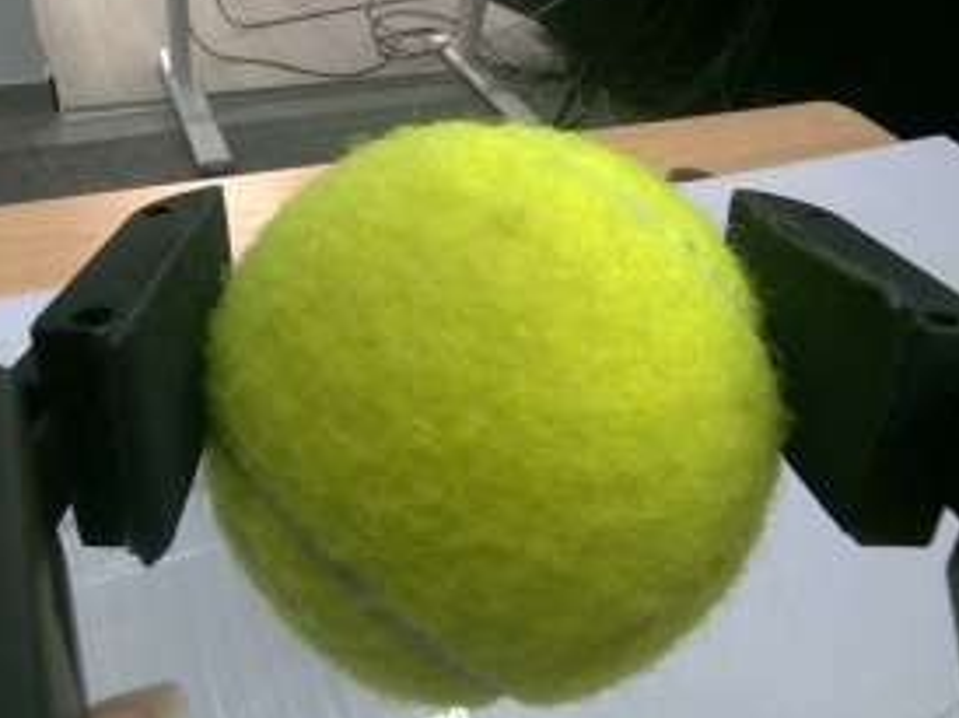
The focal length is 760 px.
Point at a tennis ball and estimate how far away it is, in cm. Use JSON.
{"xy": [502, 422], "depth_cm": 7.6}
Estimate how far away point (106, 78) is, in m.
1.835
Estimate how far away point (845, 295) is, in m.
0.085
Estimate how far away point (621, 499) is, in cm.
7.6
